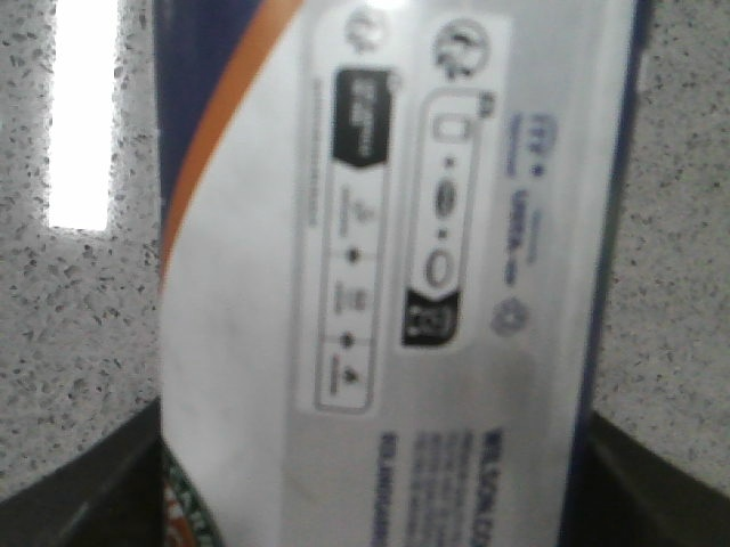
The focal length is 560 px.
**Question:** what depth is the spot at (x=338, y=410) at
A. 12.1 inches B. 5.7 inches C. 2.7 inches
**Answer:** C.

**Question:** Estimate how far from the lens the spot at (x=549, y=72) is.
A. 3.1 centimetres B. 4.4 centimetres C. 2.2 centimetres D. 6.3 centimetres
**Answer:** D.

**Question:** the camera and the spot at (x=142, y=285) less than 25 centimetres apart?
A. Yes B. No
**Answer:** A.

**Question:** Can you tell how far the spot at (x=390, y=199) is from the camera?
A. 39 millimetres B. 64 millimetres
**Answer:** B.

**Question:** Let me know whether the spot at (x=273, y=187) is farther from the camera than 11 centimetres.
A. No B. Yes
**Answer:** A.

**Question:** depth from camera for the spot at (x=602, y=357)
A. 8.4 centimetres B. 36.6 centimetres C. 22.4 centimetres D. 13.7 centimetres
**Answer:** C.

